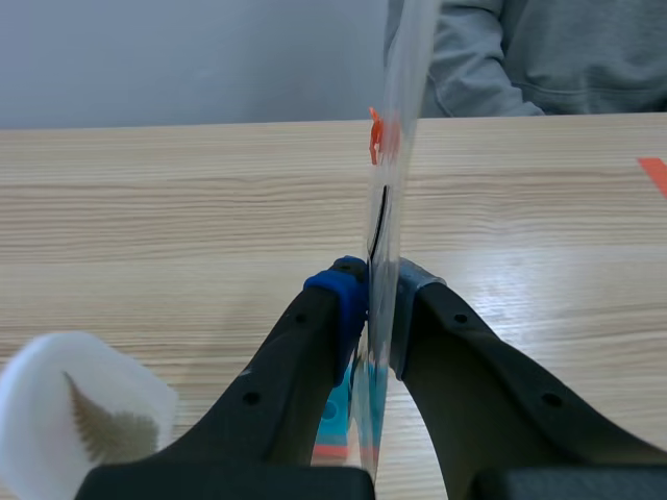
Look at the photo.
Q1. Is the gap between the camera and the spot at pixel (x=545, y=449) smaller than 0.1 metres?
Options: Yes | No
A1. Yes

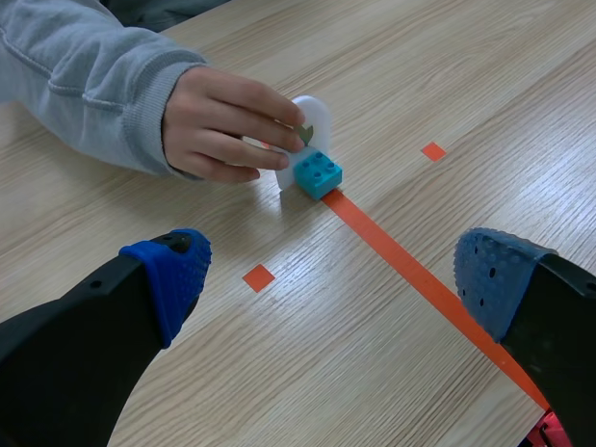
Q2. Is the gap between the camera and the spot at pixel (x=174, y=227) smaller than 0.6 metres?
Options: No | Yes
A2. Yes

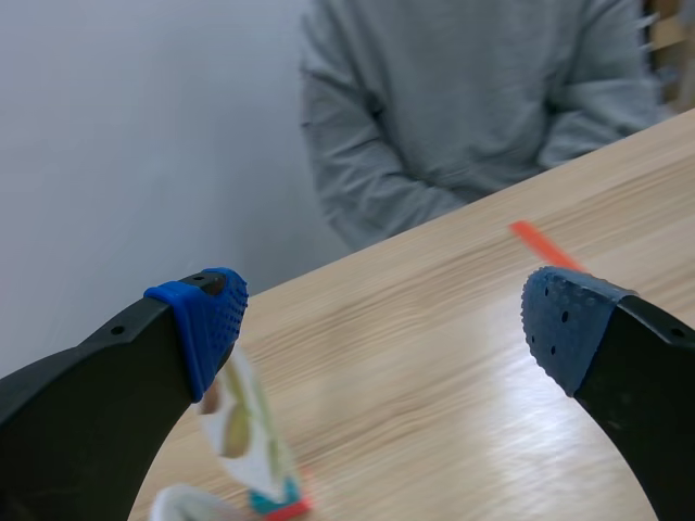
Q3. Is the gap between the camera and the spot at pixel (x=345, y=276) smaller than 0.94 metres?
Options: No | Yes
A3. Yes

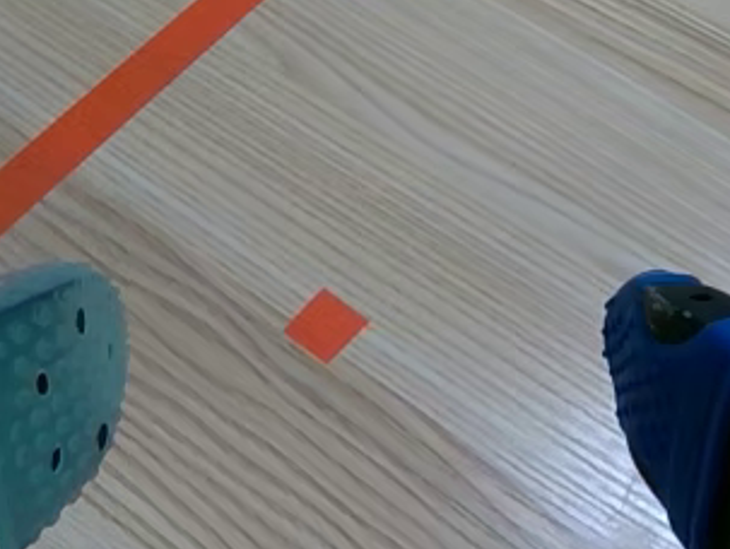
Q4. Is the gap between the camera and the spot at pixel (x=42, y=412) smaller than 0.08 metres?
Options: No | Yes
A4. No

